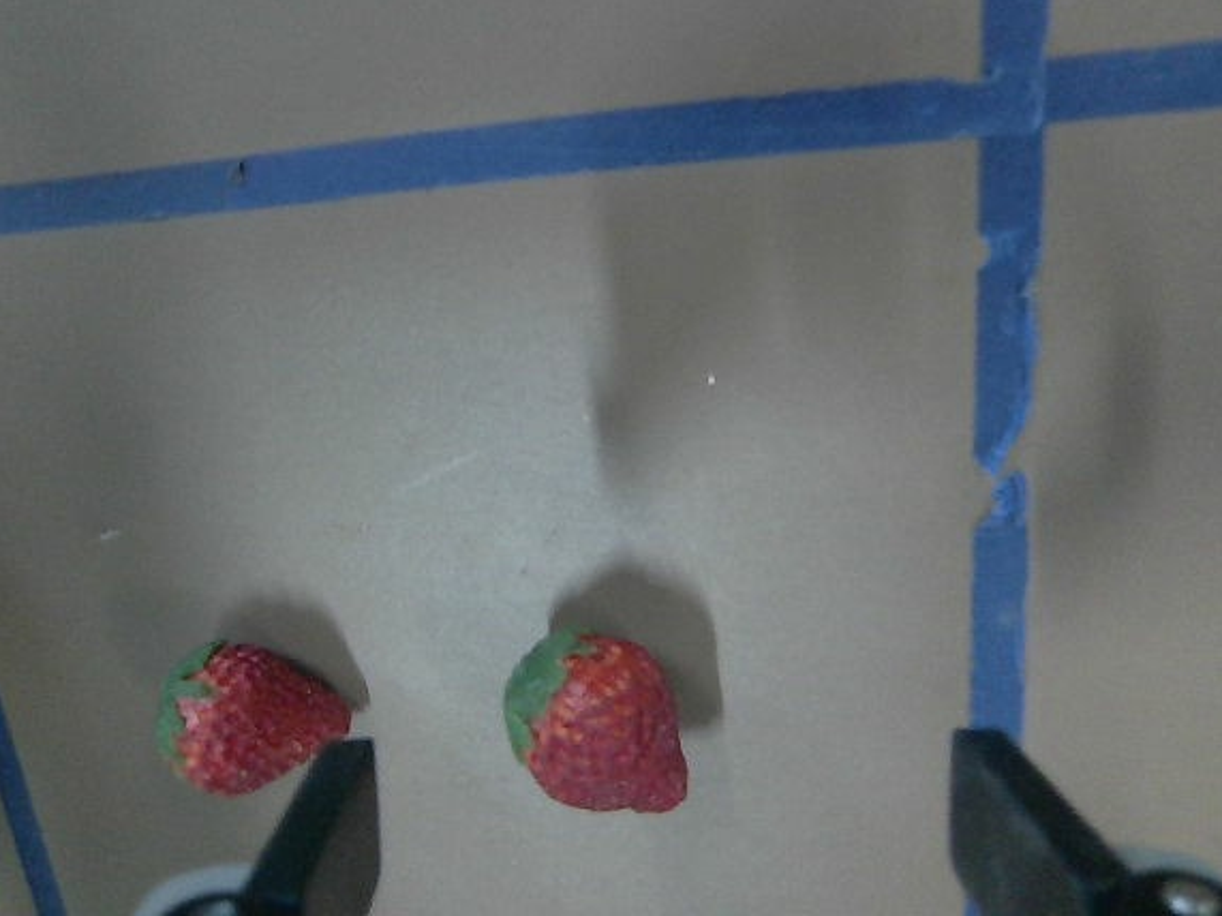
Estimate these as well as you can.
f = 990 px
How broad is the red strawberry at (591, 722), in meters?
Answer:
0.03 m
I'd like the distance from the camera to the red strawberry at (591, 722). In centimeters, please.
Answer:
18 cm
